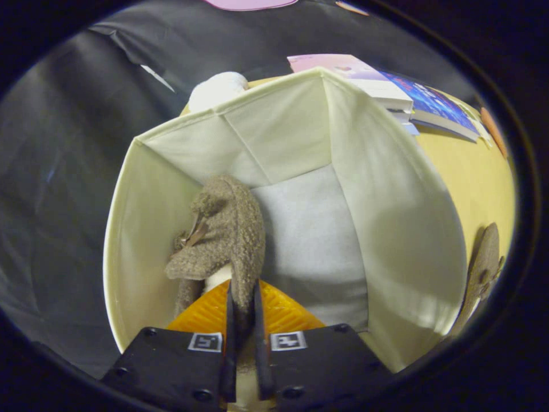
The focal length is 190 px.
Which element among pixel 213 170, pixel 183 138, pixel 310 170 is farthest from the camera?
pixel 310 170

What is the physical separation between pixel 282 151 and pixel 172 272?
0.175 m

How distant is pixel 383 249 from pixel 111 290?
0.211m

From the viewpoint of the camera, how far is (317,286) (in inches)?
7.34

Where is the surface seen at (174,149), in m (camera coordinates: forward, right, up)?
(0.163, -0.098, 0.067)

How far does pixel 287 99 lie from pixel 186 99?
0.720 metres

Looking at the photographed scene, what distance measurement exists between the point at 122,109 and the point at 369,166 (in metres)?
0.694

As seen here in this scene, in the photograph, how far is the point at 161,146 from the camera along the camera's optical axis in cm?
15.5

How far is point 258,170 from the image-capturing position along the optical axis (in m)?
0.216

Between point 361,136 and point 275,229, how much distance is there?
0.499 ft

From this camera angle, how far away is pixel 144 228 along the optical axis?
0.137 metres

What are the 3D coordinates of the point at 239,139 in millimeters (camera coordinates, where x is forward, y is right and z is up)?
(165, -31, 72)

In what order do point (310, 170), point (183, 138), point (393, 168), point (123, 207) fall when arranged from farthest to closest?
point (310, 170), point (183, 138), point (123, 207), point (393, 168)

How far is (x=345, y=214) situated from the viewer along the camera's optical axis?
203 millimetres

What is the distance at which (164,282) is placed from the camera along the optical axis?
14.0cm

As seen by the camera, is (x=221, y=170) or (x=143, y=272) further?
(x=221, y=170)

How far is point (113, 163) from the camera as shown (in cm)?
39.9

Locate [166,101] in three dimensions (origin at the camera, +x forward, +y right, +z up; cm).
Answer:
(53.7, -39.8, 48.3)

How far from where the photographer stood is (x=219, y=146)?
169 millimetres

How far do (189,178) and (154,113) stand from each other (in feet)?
1.861

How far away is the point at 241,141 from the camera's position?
168mm

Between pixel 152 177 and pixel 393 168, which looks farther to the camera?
pixel 152 177
